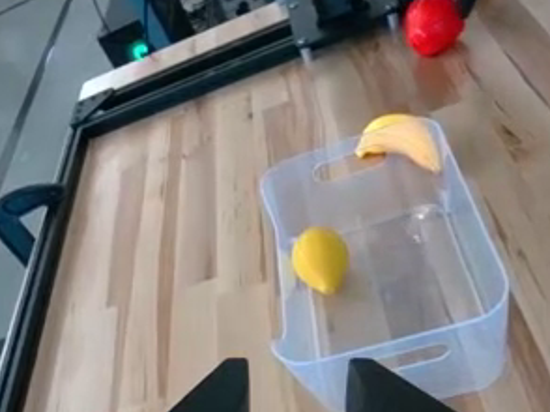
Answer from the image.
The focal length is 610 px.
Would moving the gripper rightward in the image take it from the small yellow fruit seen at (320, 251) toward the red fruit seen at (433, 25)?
yes
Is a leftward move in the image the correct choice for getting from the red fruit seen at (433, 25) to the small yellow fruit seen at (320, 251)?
yes
